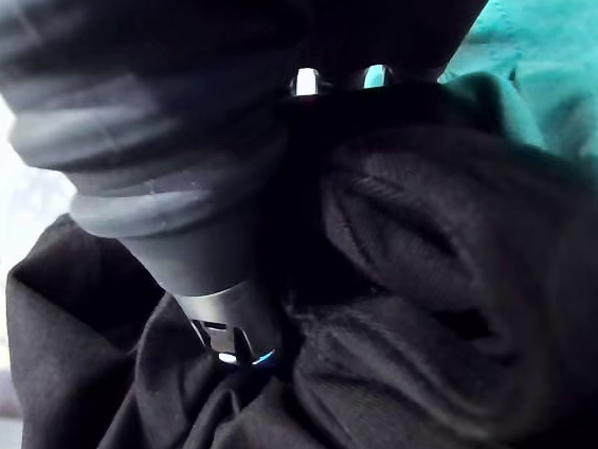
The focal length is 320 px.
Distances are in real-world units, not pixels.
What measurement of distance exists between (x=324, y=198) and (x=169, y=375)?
56 mm

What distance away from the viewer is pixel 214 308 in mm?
70

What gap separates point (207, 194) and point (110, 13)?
27 millimetres

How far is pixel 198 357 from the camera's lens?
7.8 cm

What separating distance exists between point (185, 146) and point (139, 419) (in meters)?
0.07

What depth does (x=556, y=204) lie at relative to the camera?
0.223ft

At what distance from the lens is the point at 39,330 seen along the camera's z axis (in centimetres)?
8.5

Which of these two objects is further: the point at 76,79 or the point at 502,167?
the point at 502,167

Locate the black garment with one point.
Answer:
[422, 241]

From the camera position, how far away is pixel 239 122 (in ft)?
0.18

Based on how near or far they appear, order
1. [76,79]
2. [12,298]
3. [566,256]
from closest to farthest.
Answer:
[76,79] → [566,256] → [12,298]

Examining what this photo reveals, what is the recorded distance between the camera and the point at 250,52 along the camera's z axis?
52 millimetres

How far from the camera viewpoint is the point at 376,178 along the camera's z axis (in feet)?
0.21

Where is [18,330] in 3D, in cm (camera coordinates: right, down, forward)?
(-8.1, 3.1, 8.6)

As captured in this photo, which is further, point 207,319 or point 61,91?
point 207,319

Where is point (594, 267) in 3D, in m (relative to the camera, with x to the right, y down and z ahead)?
(0.057, 0.008, 0.066)

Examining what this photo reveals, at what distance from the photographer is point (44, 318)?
87 mm

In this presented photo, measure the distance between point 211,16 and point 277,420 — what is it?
0.07m
